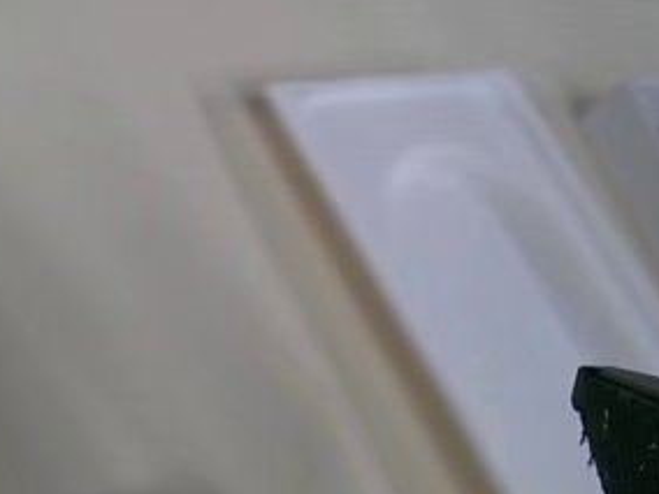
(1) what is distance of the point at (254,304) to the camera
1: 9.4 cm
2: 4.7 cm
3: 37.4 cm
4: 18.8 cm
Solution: 4
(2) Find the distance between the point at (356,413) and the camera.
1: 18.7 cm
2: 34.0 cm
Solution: 1
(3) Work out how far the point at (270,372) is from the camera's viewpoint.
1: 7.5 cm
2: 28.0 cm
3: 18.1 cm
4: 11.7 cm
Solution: 3
